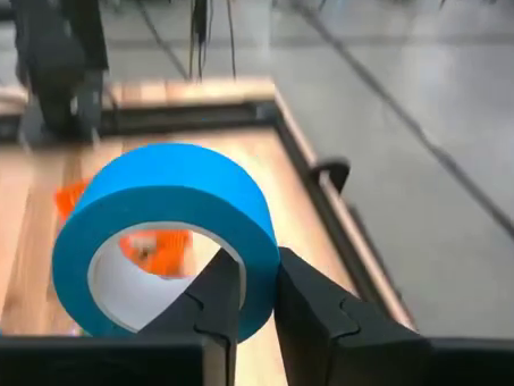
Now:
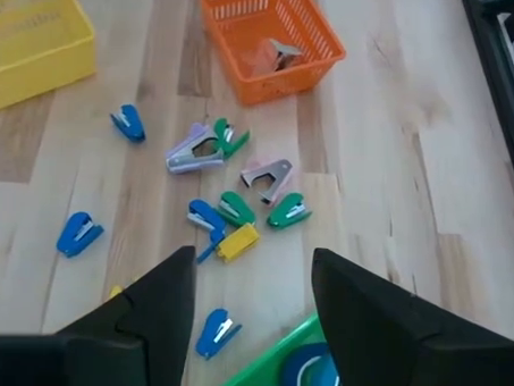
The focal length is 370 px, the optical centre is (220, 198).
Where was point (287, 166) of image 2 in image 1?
hidden
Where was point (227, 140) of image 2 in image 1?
hidden
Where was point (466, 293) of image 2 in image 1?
out of view
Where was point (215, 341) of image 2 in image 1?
out of view
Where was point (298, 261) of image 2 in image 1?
out of view
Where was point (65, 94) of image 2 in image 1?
out of view
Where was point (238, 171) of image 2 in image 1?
hidden
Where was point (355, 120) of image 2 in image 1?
hidden
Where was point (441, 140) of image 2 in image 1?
hidden
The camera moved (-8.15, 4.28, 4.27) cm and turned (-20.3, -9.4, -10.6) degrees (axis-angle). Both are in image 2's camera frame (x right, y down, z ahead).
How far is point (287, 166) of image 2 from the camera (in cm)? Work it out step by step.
Same point in image 1: hidden, so can't triangulate
Estimated depth ≈ 35.9 cm
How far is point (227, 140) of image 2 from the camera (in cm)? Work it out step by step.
Same point in image 1: hidden, so can't triangulate
Estimated depth ≈ 36.4 cm
